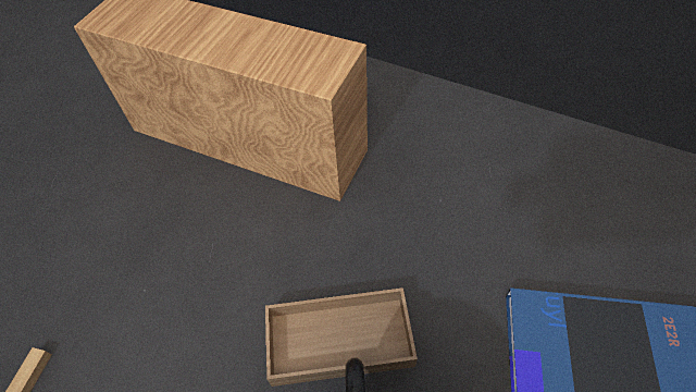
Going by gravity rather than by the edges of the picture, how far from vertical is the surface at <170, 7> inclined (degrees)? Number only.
90
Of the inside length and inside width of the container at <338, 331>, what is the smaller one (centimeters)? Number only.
4
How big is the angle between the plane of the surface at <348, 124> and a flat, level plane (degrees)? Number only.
90
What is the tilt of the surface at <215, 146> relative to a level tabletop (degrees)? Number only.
90
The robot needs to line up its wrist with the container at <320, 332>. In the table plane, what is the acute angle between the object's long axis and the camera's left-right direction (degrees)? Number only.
7
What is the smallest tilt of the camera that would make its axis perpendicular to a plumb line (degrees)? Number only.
55
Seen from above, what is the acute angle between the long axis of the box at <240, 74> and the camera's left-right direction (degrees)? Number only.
24
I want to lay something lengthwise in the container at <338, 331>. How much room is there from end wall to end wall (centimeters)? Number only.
9
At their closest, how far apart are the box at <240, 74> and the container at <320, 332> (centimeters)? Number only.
9
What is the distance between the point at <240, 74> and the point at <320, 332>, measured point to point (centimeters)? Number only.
18
